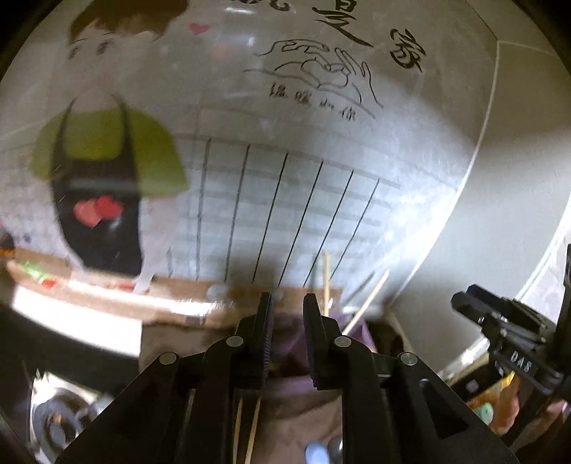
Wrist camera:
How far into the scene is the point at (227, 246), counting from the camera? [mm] 273 millimetres
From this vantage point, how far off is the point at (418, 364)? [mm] 60 millimetres
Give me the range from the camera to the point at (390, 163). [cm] 24.2 centimetres
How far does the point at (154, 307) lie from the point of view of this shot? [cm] 30.2 centimetres
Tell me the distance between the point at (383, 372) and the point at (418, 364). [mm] 13 millimetres
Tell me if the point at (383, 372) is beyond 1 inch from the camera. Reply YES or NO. YES
